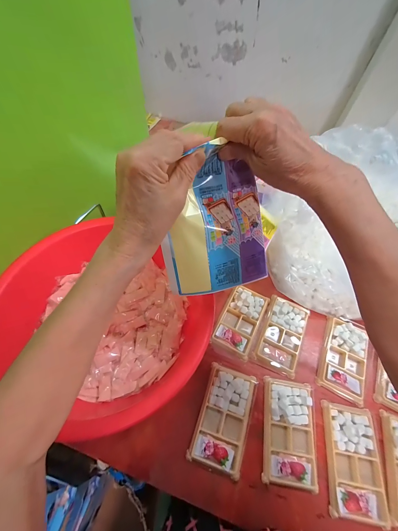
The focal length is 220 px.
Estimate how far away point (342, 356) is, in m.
0.40
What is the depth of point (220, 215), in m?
0.24
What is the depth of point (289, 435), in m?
0.34
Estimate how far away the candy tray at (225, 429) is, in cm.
34.9
